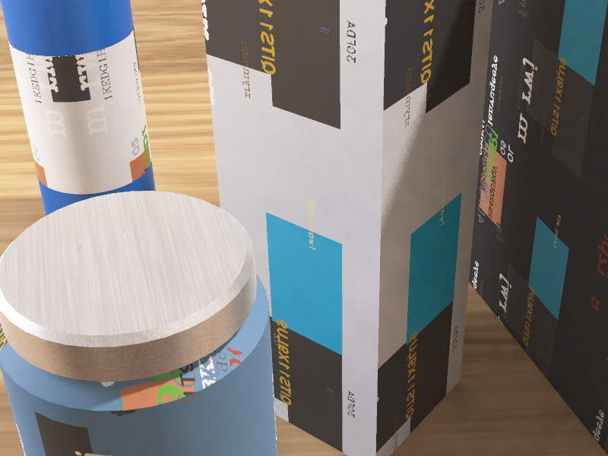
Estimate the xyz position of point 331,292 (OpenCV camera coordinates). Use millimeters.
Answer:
(10, 23, 348)

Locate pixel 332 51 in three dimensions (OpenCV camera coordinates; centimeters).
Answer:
(0.9, -5.4, 29.4)

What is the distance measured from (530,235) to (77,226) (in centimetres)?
21.4

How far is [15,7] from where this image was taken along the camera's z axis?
43.6 centimetres

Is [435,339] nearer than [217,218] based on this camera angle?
No

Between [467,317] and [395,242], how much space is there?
145 mm

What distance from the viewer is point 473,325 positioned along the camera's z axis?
0.455 meters

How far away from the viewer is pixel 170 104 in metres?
0.656

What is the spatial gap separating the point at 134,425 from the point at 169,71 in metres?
0.701

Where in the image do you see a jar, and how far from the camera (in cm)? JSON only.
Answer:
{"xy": [137, 331], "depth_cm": 23.0}

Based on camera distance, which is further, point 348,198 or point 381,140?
point 348,198

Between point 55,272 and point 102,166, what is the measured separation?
0.773ft

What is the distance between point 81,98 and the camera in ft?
1.500

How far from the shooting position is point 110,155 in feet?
1.570

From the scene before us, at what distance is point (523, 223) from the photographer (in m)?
0.414

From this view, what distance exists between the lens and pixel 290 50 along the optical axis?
30.5 centimetres

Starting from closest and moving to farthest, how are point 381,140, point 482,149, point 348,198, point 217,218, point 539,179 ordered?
point 217,218 < point 381,140 < point 348,198 < point 539,179 < point 482,149

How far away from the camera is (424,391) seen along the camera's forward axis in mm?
395
